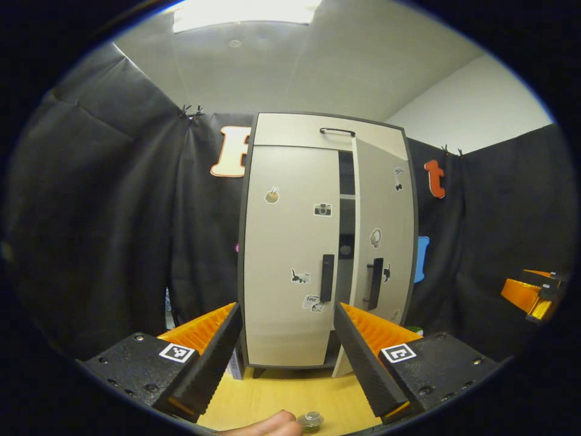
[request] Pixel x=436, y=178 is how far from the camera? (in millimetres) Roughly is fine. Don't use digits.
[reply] nine hundred twenty-three millimetres
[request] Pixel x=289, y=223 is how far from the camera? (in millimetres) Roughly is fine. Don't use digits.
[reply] four hundred eighty-seven millimetres
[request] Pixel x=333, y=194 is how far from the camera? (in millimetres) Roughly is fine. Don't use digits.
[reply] four hundred ninety-seven millimetres
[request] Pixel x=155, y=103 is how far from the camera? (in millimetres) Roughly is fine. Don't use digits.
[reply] five hundred forty-six millimetres
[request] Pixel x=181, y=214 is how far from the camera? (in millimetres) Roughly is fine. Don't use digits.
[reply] seven hundred seventy-nine millimetres
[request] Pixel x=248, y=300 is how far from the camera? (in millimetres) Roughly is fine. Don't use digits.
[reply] four hundred sixty-three millimetres
